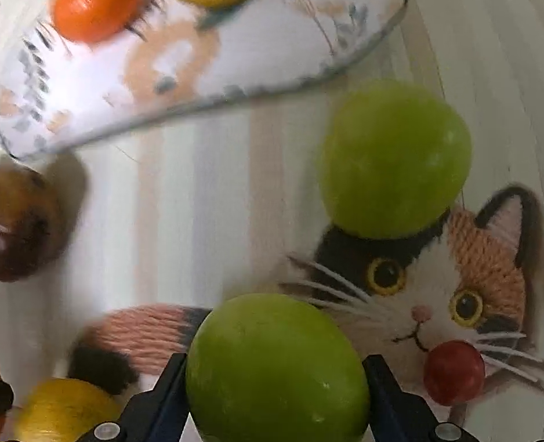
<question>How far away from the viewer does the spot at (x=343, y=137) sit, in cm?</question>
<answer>12.0</answer>
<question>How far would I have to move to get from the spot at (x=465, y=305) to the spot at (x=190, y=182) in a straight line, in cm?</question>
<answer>14.0</answer>
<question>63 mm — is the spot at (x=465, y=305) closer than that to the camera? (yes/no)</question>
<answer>no</answer>
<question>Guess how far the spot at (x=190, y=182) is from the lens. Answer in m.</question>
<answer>0.175</answer>
